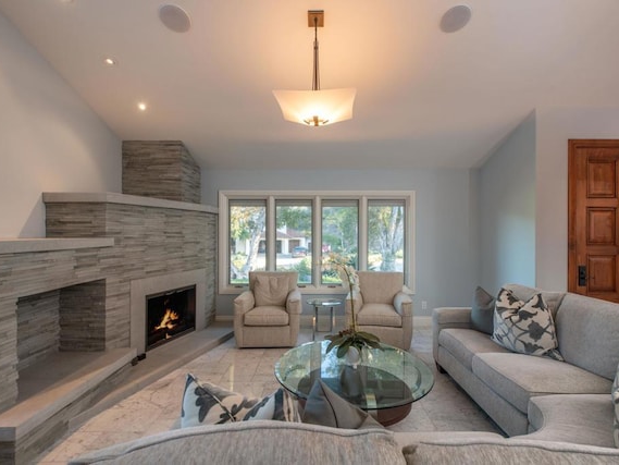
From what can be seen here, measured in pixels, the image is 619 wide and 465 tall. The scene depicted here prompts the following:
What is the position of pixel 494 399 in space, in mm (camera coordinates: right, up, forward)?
(1255, -1127, 2092)

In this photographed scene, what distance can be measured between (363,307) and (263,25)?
124 inches

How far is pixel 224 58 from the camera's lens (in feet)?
9.64

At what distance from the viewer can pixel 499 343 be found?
8.23 ft

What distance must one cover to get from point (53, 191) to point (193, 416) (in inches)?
124

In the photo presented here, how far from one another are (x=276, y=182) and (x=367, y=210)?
4.71ft

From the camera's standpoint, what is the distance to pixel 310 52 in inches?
112

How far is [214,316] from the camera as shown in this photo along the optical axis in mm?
4705

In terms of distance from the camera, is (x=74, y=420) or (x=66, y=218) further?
(x=66, y=218)

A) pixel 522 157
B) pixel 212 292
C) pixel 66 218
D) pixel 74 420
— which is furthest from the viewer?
pixel 212 292

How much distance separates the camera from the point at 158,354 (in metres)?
3.44

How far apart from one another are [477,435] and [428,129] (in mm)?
3396

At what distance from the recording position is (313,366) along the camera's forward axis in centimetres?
244

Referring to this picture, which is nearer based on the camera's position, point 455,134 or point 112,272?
point 112,272

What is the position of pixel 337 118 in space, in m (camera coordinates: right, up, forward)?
(0.20, 0.79, 2.16)

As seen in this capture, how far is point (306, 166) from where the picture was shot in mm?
4615

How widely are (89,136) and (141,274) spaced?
169cm

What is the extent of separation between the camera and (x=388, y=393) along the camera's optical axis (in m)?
2.04

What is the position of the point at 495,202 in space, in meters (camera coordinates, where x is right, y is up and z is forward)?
(2.54, 0.41, 4.21)

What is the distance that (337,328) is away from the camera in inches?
173

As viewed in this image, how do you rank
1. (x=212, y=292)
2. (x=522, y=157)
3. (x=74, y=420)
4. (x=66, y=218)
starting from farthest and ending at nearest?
(x=212, y=292), (x=522, y=157), (x=66, y=218), (x=74, y=420)

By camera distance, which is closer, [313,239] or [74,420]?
[74,420]

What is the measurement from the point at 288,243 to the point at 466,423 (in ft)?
10.6
